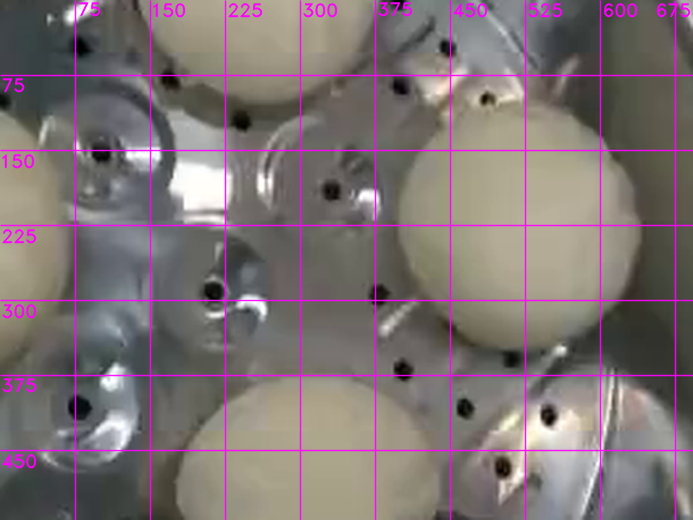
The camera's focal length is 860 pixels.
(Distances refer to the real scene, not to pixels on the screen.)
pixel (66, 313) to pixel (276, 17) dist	9.8 cm
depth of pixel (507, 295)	25.2 cm
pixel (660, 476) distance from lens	24.6 cm
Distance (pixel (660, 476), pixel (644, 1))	13.4 cm
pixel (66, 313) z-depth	22.9 cm
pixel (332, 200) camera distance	26.5 cm
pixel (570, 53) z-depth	28.3 cm
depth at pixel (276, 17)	23.4 cm
